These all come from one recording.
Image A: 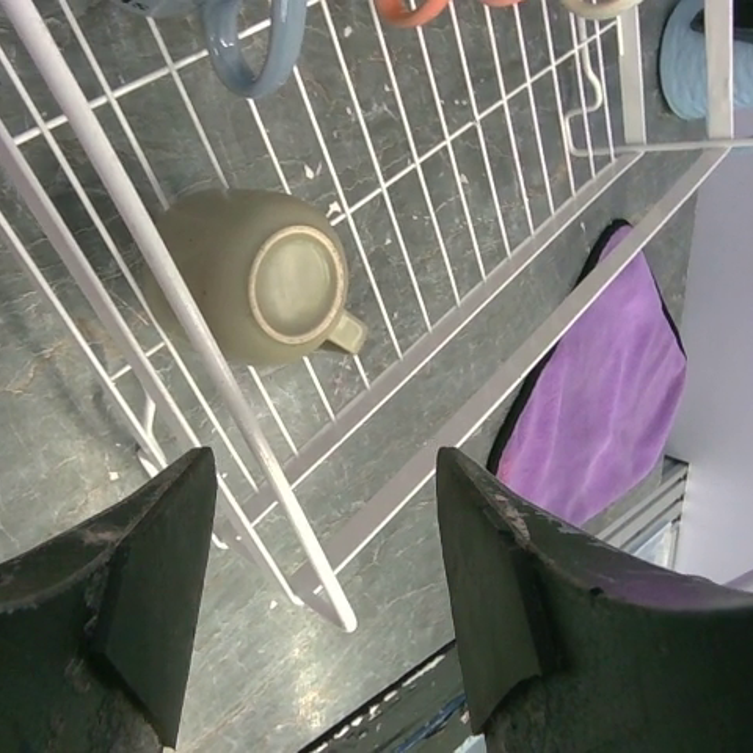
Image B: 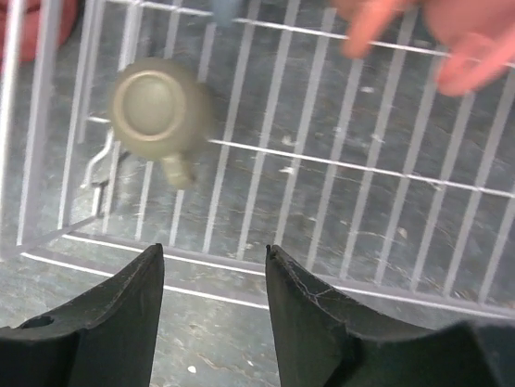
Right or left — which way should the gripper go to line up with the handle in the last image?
right
